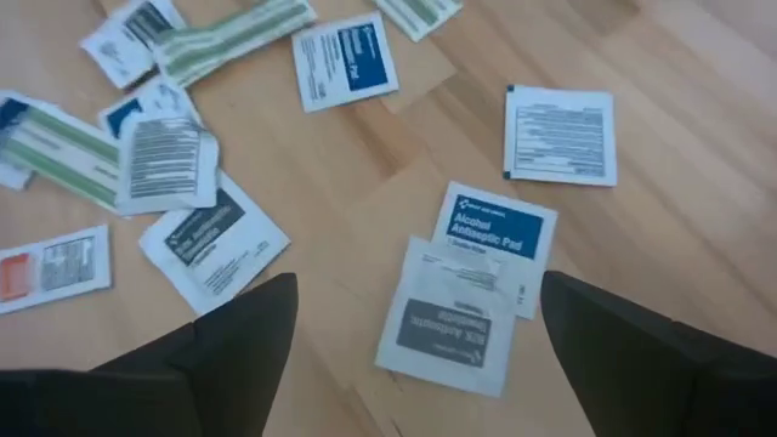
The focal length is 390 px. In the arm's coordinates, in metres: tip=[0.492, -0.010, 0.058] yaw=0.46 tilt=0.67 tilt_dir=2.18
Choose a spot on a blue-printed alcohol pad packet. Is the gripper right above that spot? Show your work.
Blue-printed alcohol pad packet: pixel (492, 225)
Spot straight below the gripper: (427, 306)
Error right in the picture ≈ 0.030 m
Error up in the picture ≈ 0.035 m
Picture right, in the arm's axes = (cos(yaw), sin(yaw)) = (cos(0.46), sin(0.46)) = (0.896, 0.444)
Picture up, in the arm's axes = (-sin(yaw), cos(yaw)) = (-0.444, 0.896)
Move = error right * picture right + error up * picture up = 0.030 * (0.896, 0.444) + 0.035 * (-0.444, 0.896) = (0.011, 0.045) m
Goal = tip + move = (0.492, -0.010) + (0.011, 0.045) = (0.503, 0.035) m
Distance to move = sqrt(0.011^2 + 0.045^2) = 0.046 m
Lined up (within 0.02 m)? 0.046 >= 0.02, so no
